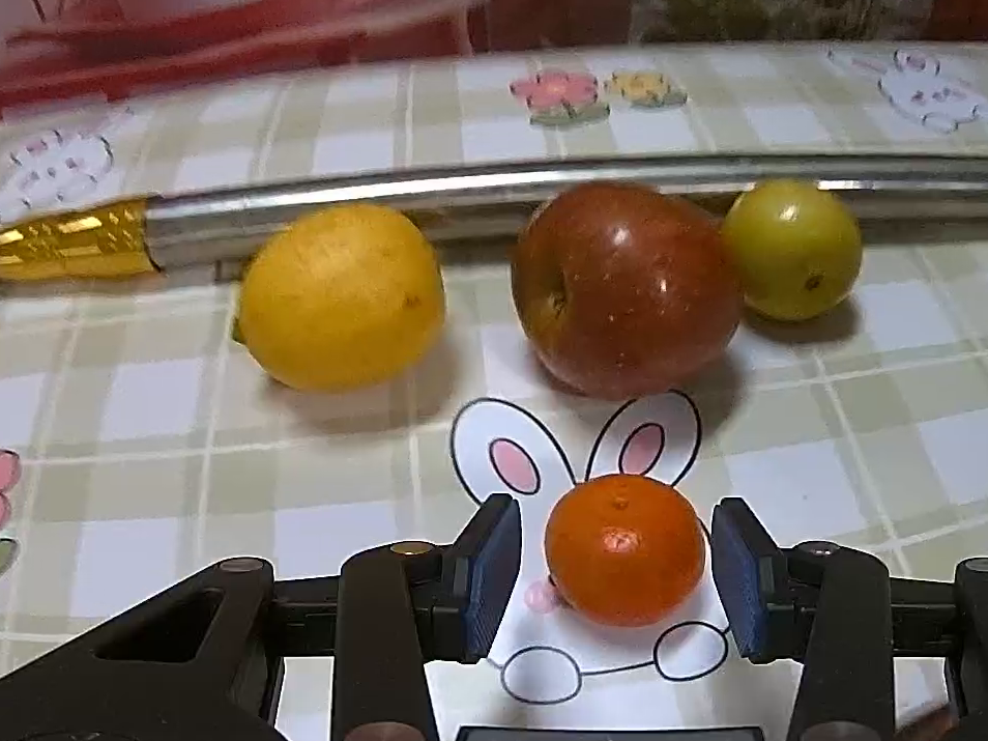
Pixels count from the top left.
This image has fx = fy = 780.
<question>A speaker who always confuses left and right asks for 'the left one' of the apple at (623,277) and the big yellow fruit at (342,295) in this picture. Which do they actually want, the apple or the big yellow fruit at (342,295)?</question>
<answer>the apple</answer>
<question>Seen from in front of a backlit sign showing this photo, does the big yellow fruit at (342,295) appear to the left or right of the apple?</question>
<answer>left</answer>
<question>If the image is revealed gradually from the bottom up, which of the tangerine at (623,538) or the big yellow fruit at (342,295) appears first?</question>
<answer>the tangerine</answer>
